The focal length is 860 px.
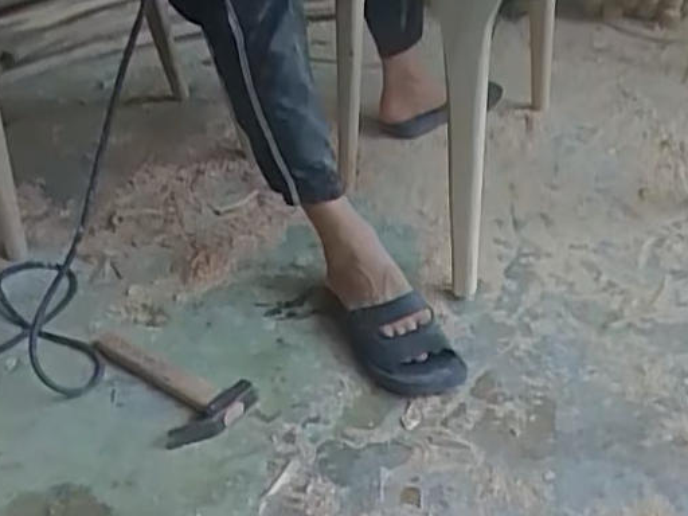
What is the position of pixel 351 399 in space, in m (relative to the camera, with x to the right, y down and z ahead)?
(0.009, 0.181, 1.093)

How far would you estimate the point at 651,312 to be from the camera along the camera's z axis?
1.149 meters

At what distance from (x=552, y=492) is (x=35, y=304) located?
841 millimetres

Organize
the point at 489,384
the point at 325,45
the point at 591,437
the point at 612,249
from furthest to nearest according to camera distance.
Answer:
the point at 325,45, the point at 612,249, the point at 489,384, the point at 591,437

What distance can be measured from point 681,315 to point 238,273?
659 millimetres

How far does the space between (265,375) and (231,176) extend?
59.0cm

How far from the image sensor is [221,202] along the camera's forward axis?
5.028 feet

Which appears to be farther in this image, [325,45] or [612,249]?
[325,45]

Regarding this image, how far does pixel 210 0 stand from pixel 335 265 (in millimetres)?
399

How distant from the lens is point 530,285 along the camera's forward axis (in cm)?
124.2

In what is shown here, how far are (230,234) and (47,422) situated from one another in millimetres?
458

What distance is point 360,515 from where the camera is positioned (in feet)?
3.074

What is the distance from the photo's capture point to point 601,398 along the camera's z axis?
1.025m

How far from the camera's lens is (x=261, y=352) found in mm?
1203

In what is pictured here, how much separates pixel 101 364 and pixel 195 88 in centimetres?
106.4

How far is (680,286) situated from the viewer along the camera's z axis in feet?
3.870

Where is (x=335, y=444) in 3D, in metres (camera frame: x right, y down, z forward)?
(-0.011, 0.224, 1.030)

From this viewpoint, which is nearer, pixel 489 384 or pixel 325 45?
pixel 489 384

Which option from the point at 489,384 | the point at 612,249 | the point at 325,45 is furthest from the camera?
the point at 325,45

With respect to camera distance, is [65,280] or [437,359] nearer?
[437,359]

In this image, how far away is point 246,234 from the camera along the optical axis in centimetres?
144.6

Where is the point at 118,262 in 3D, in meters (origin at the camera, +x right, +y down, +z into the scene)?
(-0.374, 0.008, 1.427)

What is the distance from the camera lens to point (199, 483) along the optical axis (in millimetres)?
1001
